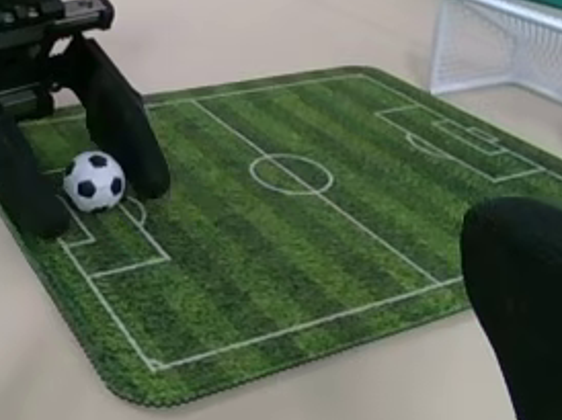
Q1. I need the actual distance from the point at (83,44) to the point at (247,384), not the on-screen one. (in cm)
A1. 17.1 centimetres

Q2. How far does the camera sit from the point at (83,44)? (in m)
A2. 0.324 metres

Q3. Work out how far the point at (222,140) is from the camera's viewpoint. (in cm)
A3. 35.4 centimetres

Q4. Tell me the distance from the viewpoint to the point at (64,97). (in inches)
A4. 14.7 inches

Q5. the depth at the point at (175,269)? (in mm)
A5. 265 millimetres

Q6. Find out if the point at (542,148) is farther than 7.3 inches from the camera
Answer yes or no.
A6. yes

